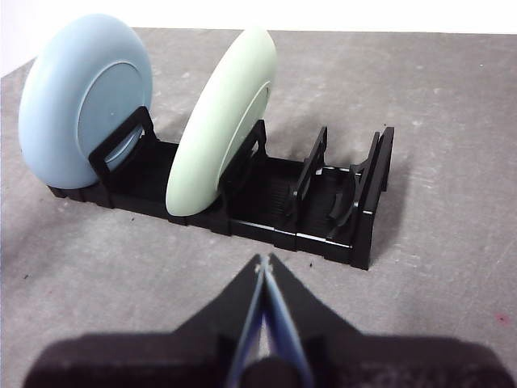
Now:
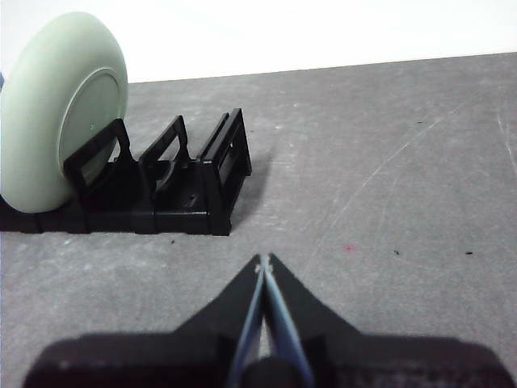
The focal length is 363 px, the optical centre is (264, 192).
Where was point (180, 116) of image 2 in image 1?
[326, 127]
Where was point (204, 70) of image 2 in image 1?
[326, 22]
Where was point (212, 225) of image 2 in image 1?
[352, 258]
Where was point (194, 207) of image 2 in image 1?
[337, 238]
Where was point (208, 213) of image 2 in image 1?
[350, 247]
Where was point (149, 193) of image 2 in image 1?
[295, 219]
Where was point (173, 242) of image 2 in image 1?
[311, 265]
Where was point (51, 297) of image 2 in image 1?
hidden
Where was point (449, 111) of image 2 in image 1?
out of view
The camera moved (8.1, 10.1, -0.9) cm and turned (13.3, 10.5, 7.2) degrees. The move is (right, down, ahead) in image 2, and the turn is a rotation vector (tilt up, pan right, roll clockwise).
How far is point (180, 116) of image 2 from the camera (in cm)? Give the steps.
Same point in image 1: (326, 127)
Lens distortion: small
Without the rotation = (326, 127) rotated by (-13.3, -10.5, -7.2) degrees = (255, 209)
Shift in y = 209 − 116 = 93 px
Pixels from centre = 209 − 192 = 17 px
Depth = (focal length × move down − pixels from centre × move ahead) / shift = (363 × 10.1 − 17 × (-0.9)) / 93 = (3666.3 − (-15.3)) / 93 = 3681.6 / 93 = 39.6 cm
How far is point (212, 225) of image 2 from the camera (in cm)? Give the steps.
Same point in image 1: (352, 258)
Lens distortion: small
Without the rotation = (352, 258) rotated by (-13.3, -10.5, -7.2) degrees = (301, 339)
Shift in y = 339 − 225 = 114 px
Pixels from centre = 339 − 192 = 147 px
Depth = (focal length × move down − pixels from centre × move ahead) / shift = (363 × 10.1 − 147 × (-0.9)) / 114 = (3666.3 − (-132.3)) / 114 = 3798.6 / 114 = 33.3 cm
